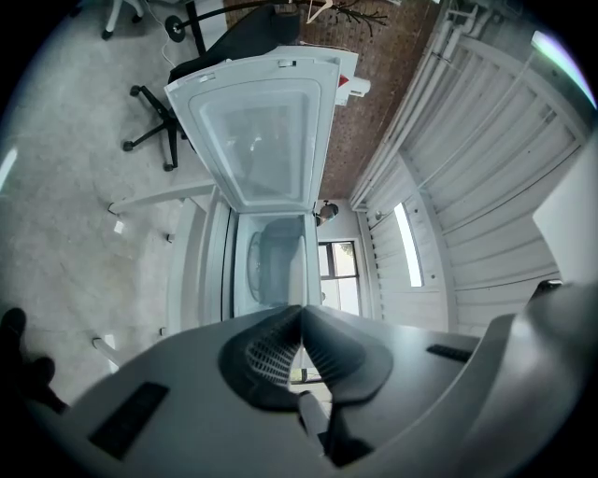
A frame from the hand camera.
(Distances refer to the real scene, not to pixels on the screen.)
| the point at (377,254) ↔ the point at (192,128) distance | 2991 mm |
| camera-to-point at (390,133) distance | 1431 mm |
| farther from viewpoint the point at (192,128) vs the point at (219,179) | The point at (219,179) |
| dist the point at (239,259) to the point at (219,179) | 187 mm |
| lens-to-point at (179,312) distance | 293 mm |
